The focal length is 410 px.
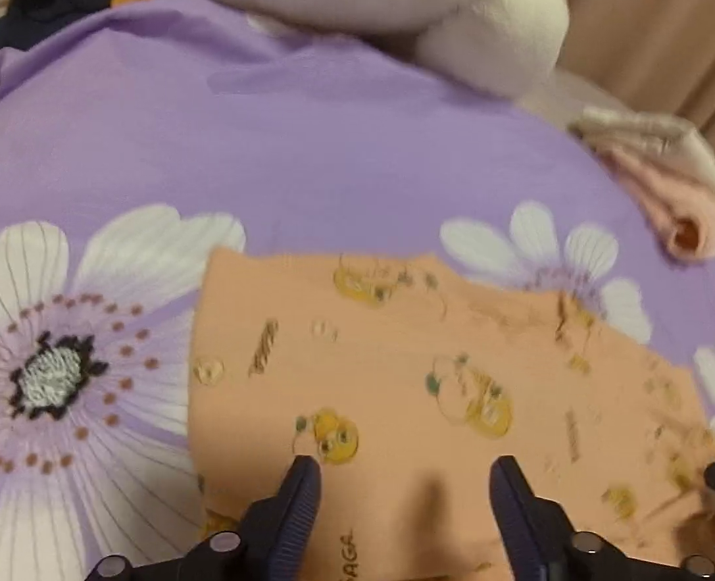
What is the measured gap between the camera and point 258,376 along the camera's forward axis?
163mm

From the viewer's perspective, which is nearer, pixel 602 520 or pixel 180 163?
pixel 602 520

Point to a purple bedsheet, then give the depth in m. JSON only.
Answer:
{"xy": [290, 160], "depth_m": 0.296}

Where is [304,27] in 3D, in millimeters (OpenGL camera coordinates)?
(-60, 267, -346)

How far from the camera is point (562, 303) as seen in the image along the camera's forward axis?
0.912 ft

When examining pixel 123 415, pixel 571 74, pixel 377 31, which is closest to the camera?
pixel 123 415

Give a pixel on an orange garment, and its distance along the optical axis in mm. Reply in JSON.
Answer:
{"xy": [408, 410], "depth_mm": 175}

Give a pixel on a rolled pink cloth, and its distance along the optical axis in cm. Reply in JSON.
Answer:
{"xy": [682, 206], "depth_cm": 36.1}

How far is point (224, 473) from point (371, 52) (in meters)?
0.369

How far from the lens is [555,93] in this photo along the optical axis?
2.189 feet

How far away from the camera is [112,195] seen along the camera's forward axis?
22.7 centimetres

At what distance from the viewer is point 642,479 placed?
0.184 metres

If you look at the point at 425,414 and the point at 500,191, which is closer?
the point at 425,414

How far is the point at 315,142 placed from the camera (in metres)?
0.315

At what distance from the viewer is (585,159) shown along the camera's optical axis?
1.355 feet

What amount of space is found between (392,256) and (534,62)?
255 millimetres

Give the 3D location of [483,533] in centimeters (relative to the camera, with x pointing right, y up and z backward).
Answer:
(5.3, -10.3, -14.5)

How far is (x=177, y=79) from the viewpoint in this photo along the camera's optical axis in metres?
0.300

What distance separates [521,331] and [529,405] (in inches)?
2.28

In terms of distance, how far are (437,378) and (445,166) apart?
22.1 centimetres
